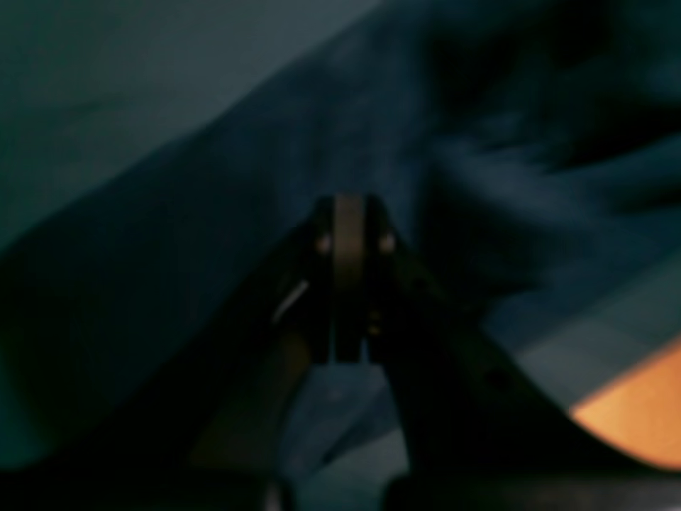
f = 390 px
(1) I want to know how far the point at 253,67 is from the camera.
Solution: Looks like 0.149 m.
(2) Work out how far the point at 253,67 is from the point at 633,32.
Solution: I'd say 0.167 m.
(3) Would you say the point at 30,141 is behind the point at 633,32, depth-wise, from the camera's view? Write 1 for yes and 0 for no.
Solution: 0
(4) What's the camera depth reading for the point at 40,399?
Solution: The camera is 0.152 m from the point at 40,399.
